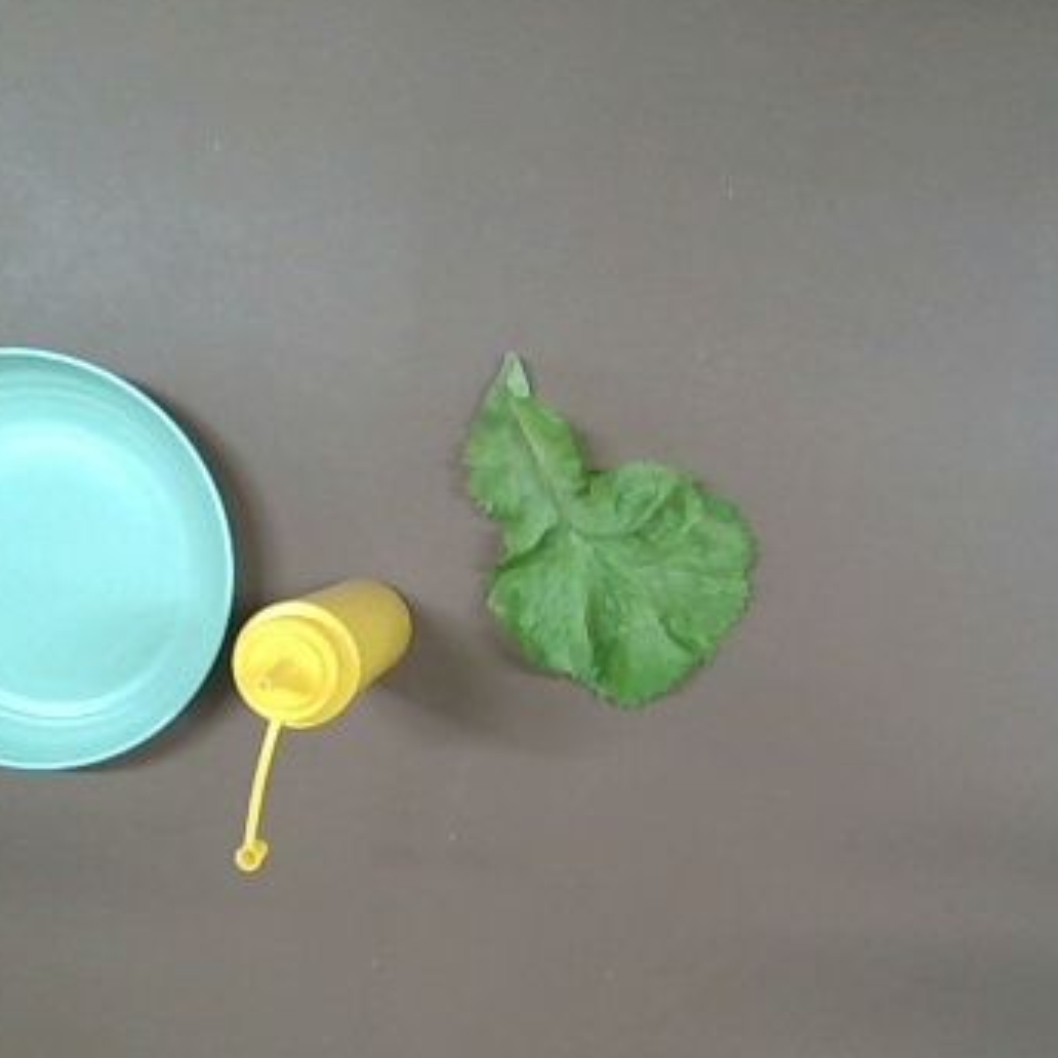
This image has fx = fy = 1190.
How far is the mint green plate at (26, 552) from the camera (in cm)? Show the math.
True size ≈ 19.6 cm
Opposite edges: (26, 352), (26, 767)
Size in pixels = 767 - 352 = 415 px
Depth = focal length × true size / size in pixels = 1190 × 19.6 / 415 = 56.2 cm
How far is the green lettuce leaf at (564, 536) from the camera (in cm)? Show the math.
True size ≈ 14.3 cm
Opposite edges: (469, 471), (718, 641)
Size in pixels = √((718 - 469)² + (641 - 471)²) = 301 px
Depth = focal length × true size / size in pixels = 1190 × 14.3 / 301 = 56.5 cm
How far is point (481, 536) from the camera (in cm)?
57.2
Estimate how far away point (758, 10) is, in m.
0.527
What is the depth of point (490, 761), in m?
0.591
